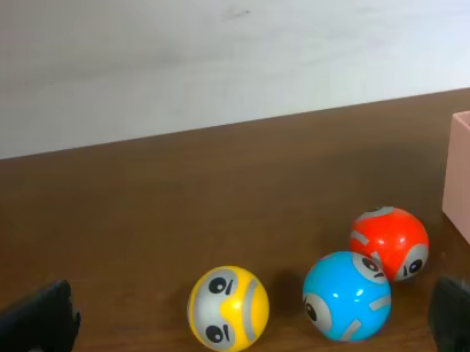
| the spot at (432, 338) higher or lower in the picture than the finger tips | lower |
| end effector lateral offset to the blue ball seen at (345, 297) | right: 5.6 cm |
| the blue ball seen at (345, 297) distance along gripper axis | 10.2 cm |
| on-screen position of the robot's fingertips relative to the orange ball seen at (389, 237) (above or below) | below |
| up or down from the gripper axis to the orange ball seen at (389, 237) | down |
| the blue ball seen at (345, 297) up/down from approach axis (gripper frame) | down: 10.4 cm |
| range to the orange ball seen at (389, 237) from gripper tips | 20.3 cm |
